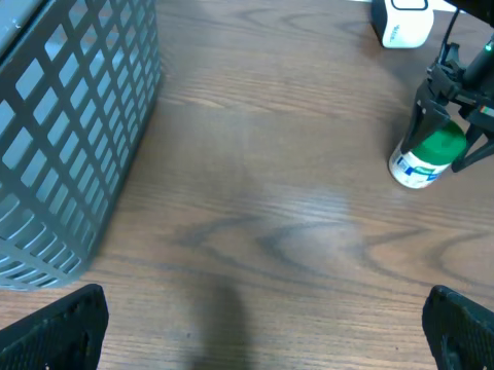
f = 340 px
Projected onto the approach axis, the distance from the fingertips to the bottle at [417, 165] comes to 31.8 centimeters.
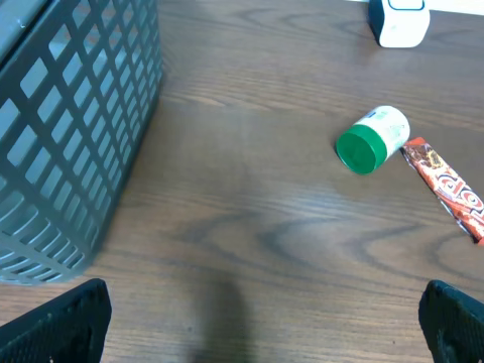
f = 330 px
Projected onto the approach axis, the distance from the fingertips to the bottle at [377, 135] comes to 33.3 centimeters.
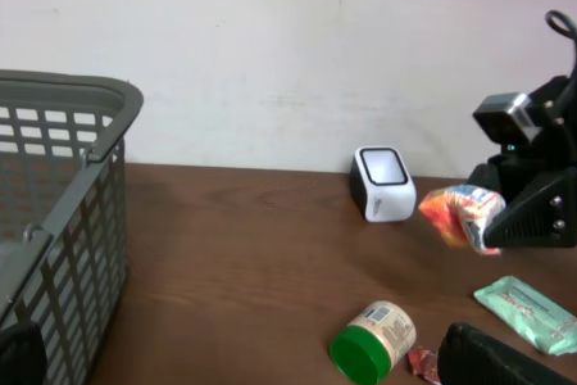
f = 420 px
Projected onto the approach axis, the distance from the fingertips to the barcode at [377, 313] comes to 30.6 centimeters.
